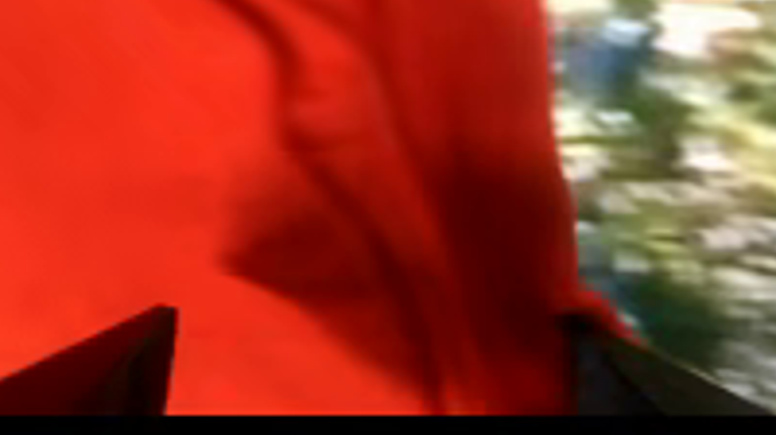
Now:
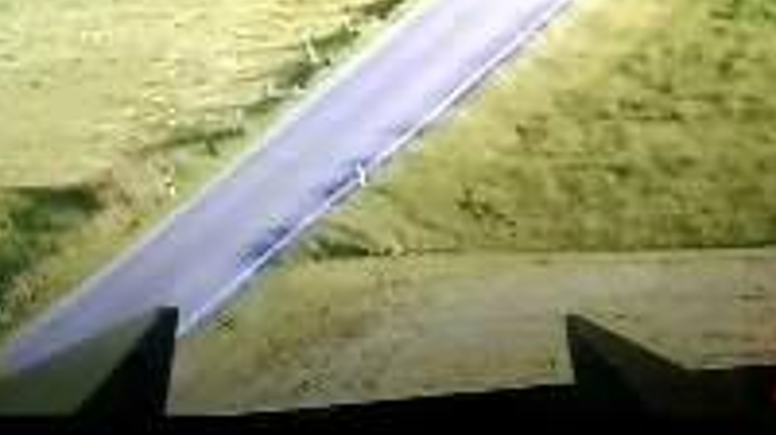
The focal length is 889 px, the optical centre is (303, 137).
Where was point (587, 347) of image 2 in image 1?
on the gripper
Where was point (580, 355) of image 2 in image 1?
on the gripper
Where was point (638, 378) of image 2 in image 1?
on the gripper
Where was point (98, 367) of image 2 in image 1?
on the gripper
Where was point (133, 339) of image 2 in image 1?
on the gripper
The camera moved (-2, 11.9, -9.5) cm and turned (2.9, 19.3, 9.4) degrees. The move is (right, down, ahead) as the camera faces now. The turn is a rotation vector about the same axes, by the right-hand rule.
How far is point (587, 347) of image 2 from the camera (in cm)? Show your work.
In image 1: it moves with the camera, so can't triangulate
Depth by eye ≈ 14.9 cm
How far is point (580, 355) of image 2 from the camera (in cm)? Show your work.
In image 1: it moves with the camera, so can't triangulate
Depth by eye ≈ 15.4 cm
